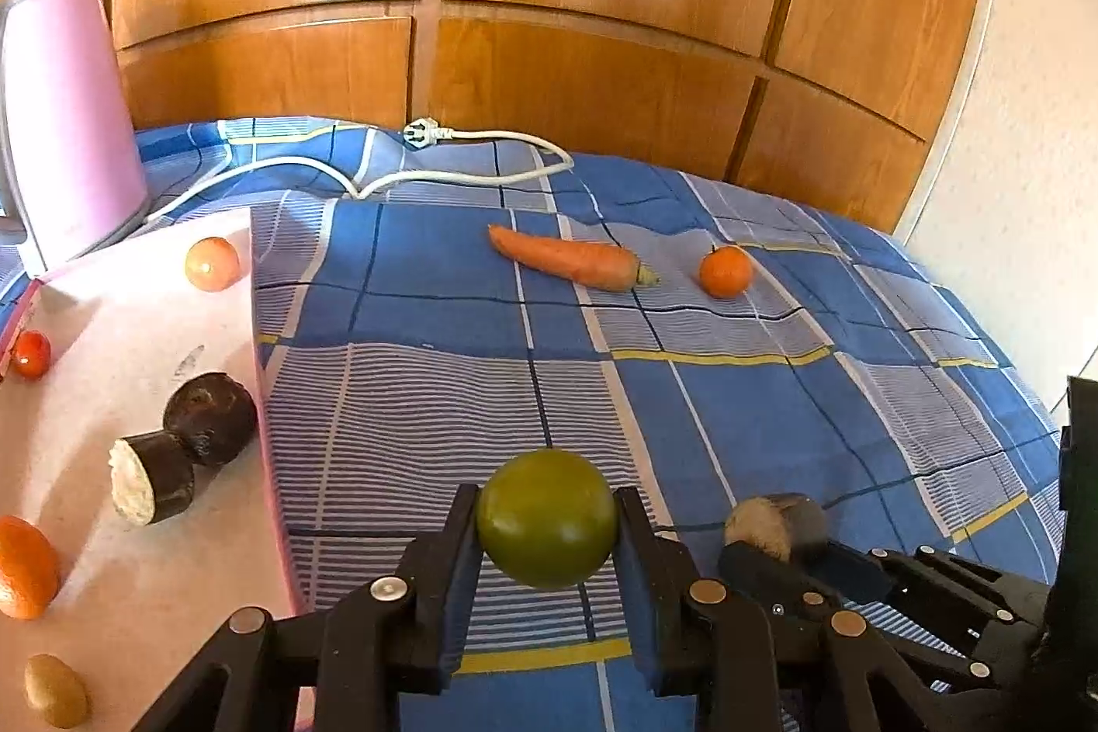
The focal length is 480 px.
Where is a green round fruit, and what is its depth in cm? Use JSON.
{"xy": [545, 518], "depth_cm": 9.9}
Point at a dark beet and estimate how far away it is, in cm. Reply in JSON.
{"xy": [210, 417], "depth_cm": 15.1}
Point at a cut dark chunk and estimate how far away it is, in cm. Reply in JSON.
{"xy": [154, 481], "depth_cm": 12.0}
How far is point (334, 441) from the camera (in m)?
0.19
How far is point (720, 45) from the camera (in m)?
0.42
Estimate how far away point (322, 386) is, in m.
0.21
